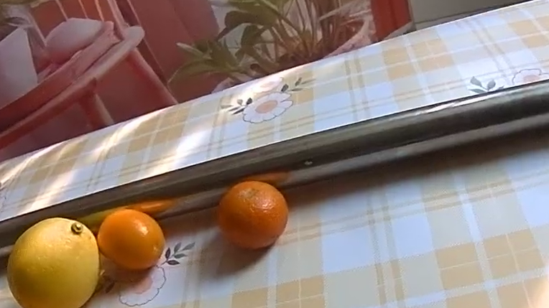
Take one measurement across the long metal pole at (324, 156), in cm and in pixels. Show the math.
Actual size ≈ 2.6 cm
Opposite edges: (319, 132), (330, 178)
Apparent size = √((330 - 319)² + (178 - 132)²) = 47 px
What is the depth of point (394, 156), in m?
0.290
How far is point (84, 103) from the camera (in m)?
0.711
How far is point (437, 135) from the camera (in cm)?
28.2
